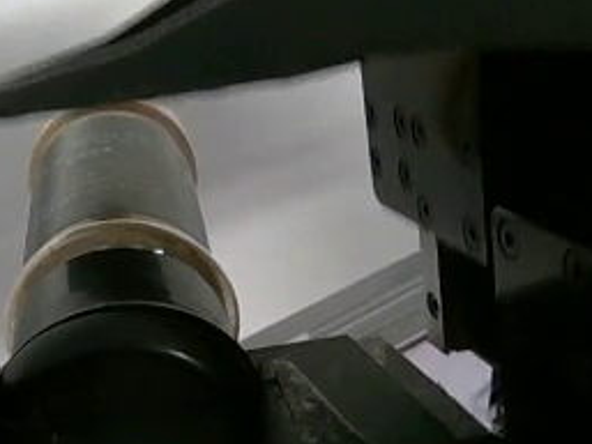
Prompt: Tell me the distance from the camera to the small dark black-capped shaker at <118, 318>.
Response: 124 mm

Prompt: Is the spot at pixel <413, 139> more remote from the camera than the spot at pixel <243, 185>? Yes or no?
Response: no

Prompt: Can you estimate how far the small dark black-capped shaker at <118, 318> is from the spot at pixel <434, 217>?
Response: 73 mm

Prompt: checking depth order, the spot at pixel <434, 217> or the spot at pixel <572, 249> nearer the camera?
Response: the spot at pixel <572, 249>

